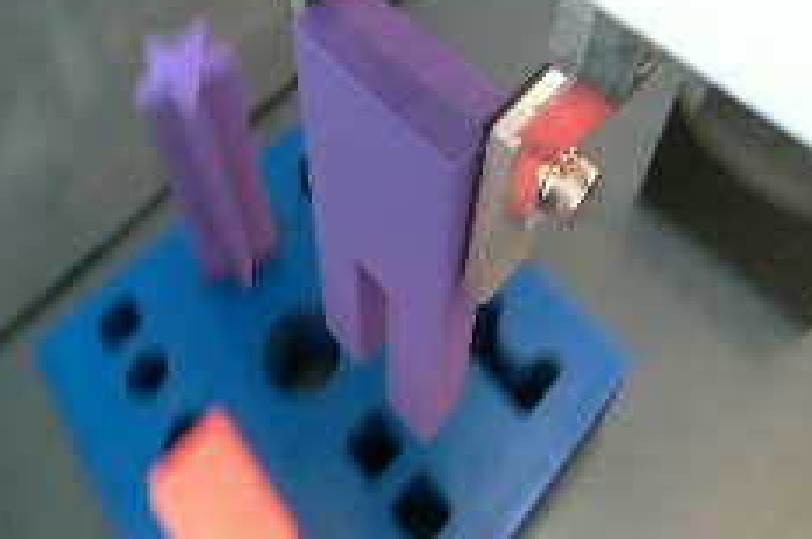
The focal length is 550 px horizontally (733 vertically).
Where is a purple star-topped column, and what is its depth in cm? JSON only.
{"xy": [190, 99], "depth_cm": 22.9}
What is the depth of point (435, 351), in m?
0.16
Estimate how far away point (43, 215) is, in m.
0.37
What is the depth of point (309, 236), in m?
0.32
